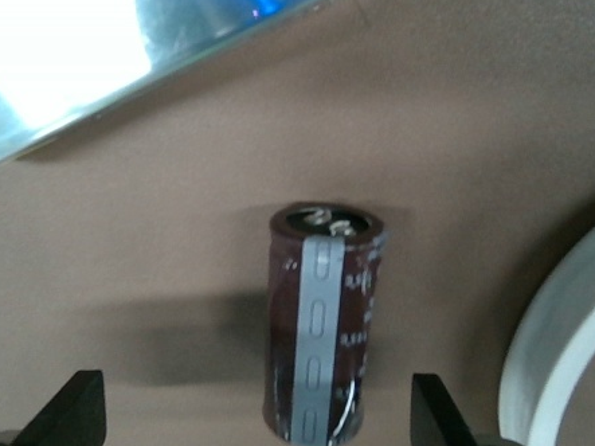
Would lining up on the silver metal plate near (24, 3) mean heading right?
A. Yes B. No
B. No
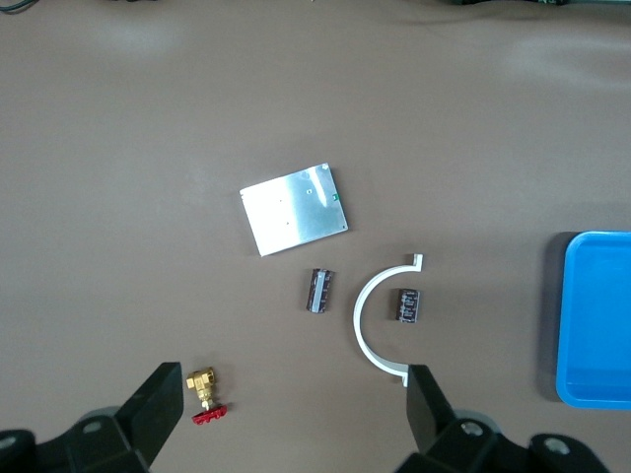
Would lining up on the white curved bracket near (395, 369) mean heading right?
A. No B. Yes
B. Yes
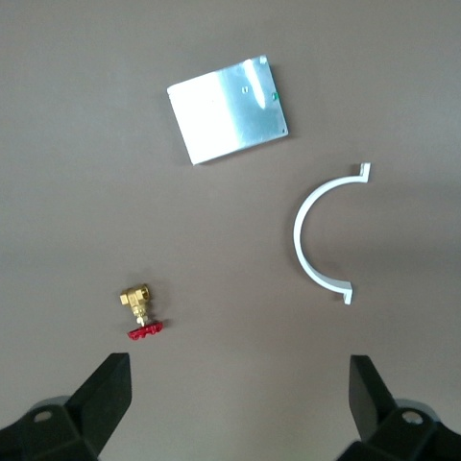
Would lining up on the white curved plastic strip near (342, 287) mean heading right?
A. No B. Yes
B. Yes
